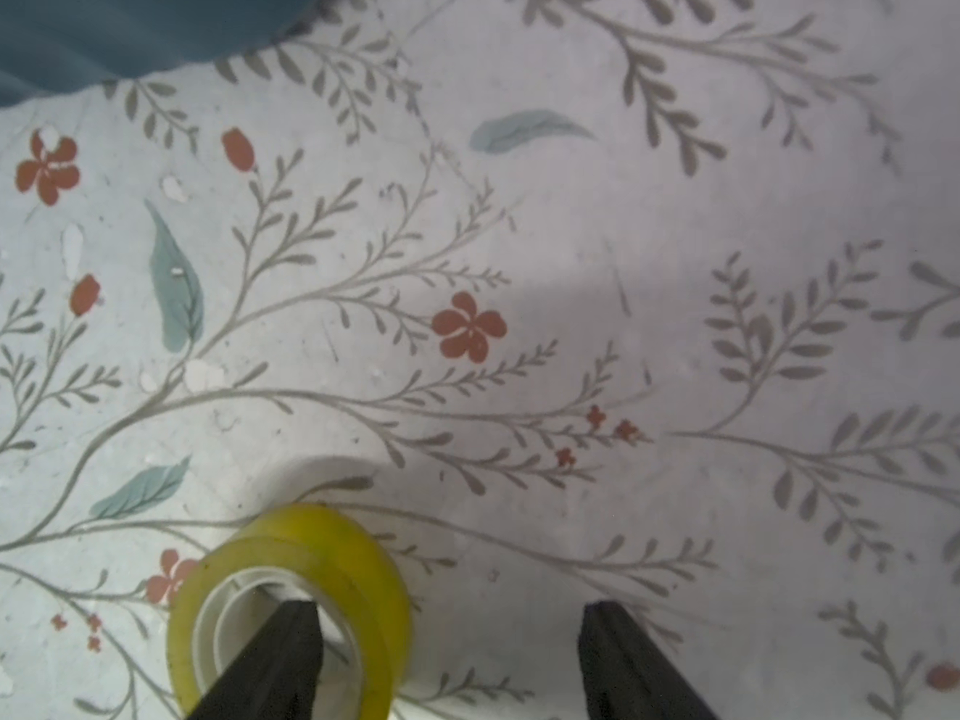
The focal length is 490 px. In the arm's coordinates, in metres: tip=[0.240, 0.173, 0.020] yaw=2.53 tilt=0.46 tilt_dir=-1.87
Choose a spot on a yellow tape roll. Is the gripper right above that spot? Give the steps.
Yellow tape roll: pixel (301, 552)
Where the gripper would land: (457, 604)
Error right in the image ≈ -0.028 m
Error up in the image ≈ 0.016 m
Image right, in the arm's axes = (cos(yaw), sin(yaw)) = (cos(2.53), sin(2.53)) = (-0.819, 0.574)
Image up, in the arm's axes = (-sin(yaw), cos(yaw)) = (-0.574, -0.819)
Move = error right × image right + error up × image up = -0.028 × (-0.819, 0.574) + 0.016 × (-0.574, -0.819) = (0.014, -0.029) m
Target = tip + move = (0.240, 0.173) + (0.014, -0.029) = (0.254, 0.144) m
Length of the move = √(0.014² + (-0.029)²) = 0.032 m
Lined up (within 0.02 m)? 0.032 ≥ 0.02, so no
